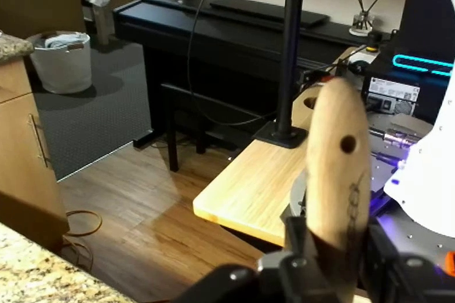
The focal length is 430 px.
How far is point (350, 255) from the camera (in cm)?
15.5
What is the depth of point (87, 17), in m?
3.552
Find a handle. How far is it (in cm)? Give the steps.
Location: (337, 160)
Edge pixels: (306, 194), (369, 194)
Size in the image = 369 − 306 = 63 px
Real size ≈ 2.2 cm
Depth = focal length × real size / size in the image = 430 × 2.2 / 63 = 15.0 cm
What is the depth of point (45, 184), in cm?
154.2
